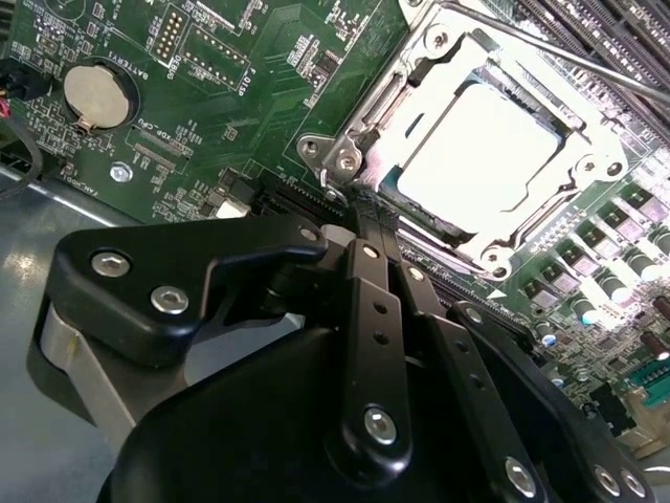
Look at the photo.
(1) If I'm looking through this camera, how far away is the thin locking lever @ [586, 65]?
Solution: 5.0 in
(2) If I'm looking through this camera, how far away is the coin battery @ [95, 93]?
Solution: 5.1 in
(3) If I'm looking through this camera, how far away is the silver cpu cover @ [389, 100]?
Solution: 5.1 in
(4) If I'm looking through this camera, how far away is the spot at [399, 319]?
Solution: 3.6 in
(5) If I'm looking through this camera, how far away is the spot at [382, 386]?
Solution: 2.8 in
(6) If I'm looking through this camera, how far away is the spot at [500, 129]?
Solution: 5.2 in
